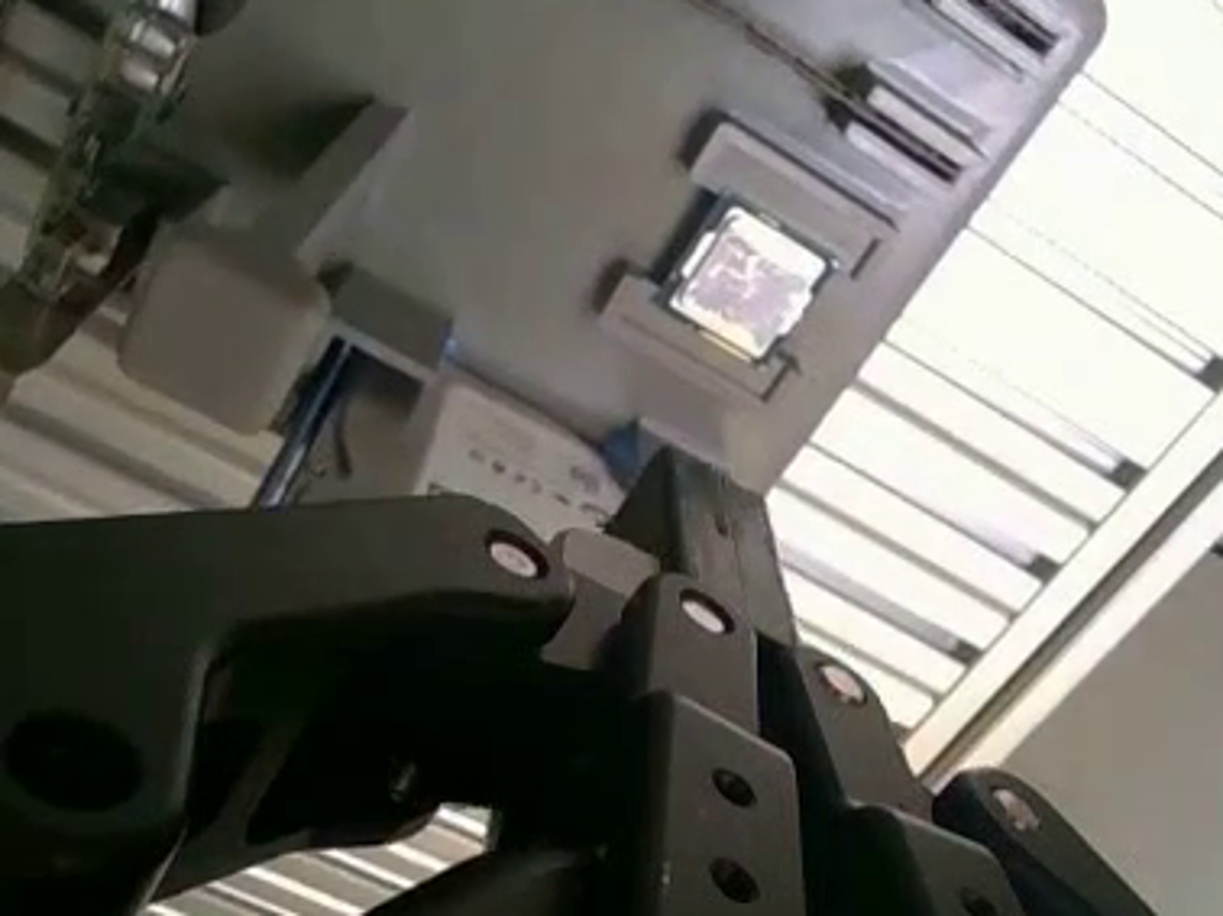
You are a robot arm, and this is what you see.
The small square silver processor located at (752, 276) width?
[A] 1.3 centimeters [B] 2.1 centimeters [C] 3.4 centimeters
C
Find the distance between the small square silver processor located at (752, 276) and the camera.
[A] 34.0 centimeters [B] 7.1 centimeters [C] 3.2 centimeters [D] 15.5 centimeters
A
